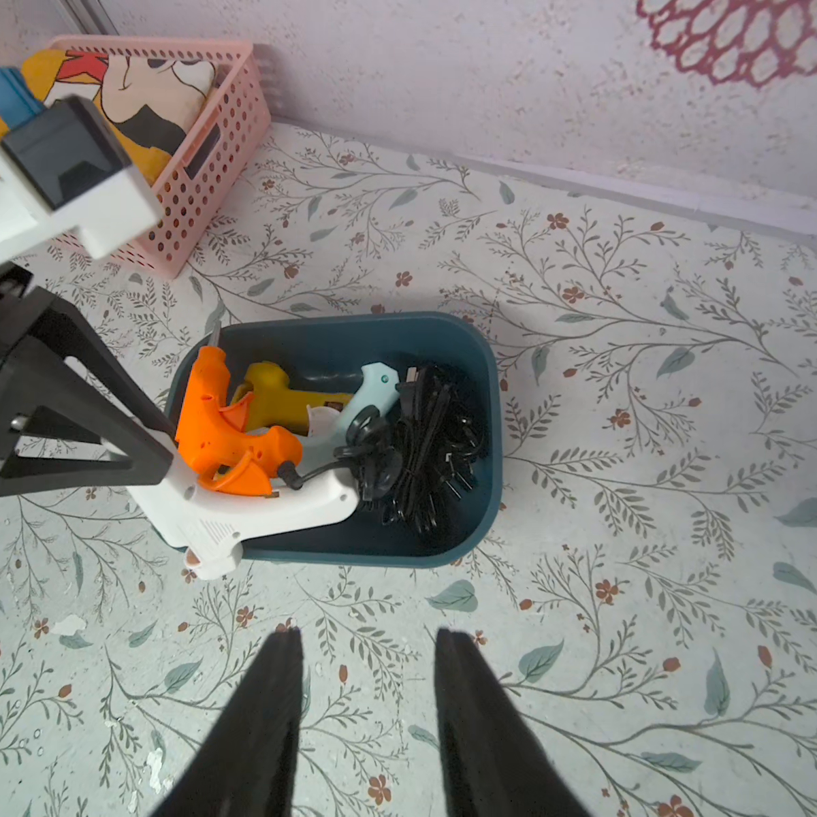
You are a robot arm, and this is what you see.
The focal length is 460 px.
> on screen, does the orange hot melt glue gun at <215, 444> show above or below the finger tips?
above
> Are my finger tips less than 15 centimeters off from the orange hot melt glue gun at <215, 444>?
no
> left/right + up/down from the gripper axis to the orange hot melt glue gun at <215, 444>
9.3 centimeters to the left and 5.7 centimeters down
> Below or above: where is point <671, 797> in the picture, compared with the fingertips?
below
